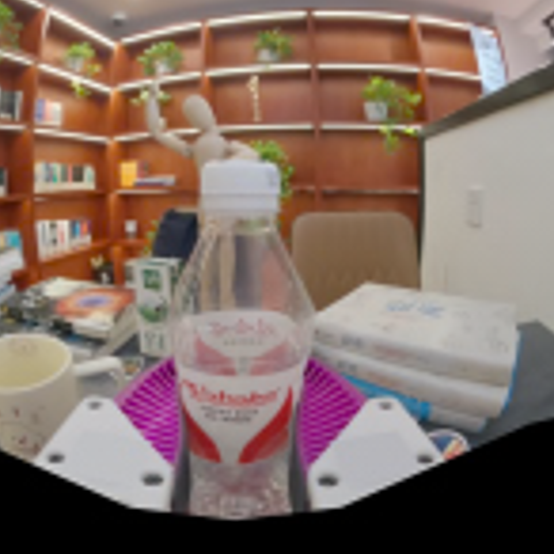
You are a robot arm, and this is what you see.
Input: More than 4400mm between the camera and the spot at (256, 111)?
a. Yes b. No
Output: b. No
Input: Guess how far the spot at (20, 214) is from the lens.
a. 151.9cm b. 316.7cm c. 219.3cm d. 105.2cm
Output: a. 151.9cm
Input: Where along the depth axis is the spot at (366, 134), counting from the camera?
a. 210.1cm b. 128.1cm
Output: a. 210.1cm
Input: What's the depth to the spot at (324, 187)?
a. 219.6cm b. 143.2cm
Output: a. 219.6cm
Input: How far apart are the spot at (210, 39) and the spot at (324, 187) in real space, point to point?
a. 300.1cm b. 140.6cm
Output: b. 140.6cm
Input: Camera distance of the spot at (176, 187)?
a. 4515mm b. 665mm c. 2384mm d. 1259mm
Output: c. 2384mm
